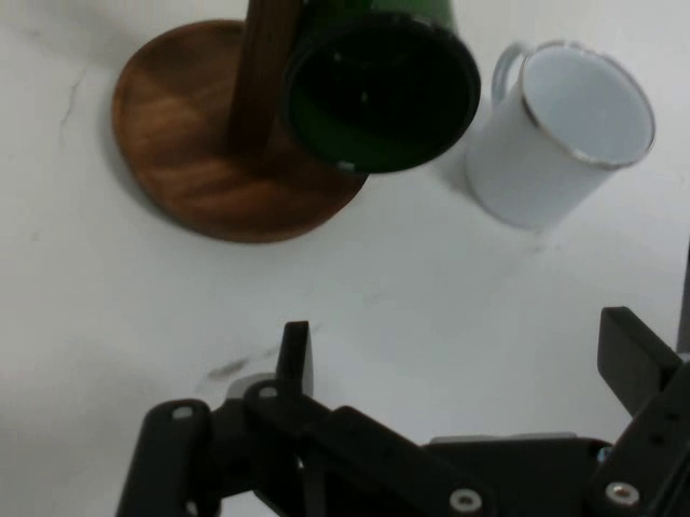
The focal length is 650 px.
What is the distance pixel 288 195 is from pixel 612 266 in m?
0.213

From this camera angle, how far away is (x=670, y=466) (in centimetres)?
9.8

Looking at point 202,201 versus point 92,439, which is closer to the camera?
point 92,439

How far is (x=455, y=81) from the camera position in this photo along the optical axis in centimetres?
29.9

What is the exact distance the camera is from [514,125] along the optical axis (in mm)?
363

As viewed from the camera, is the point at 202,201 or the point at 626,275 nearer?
the point at 202,201

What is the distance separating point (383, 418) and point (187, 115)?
19.2 centimetres

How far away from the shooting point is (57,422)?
279 mm

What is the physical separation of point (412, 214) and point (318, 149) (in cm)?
9.1

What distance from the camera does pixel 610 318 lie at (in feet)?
0.568

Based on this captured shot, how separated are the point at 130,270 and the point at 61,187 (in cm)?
5.5

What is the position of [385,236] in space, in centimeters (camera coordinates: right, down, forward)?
(2.3, -1.2, 37.3)

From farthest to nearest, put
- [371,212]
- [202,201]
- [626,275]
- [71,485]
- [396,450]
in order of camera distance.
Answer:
[626,275] → [371,212] → [202,201] → [71,485] → [396,450]

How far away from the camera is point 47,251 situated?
0.309 m

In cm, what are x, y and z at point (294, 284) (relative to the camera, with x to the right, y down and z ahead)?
(-2.7, 1.4, 34.1)

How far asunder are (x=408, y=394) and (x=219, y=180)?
14.9 centimetres

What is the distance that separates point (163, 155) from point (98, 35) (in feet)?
0.304

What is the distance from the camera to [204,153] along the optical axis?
350mm

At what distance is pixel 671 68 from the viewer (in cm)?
53.0

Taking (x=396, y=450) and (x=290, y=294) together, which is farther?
(x=290, y=294)

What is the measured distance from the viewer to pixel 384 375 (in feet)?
1.097

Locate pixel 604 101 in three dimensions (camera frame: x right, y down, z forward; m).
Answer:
(0.151, -0.091, 0.384)

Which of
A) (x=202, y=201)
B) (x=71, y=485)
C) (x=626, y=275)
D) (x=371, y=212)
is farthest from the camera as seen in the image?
(x=626, y=275)
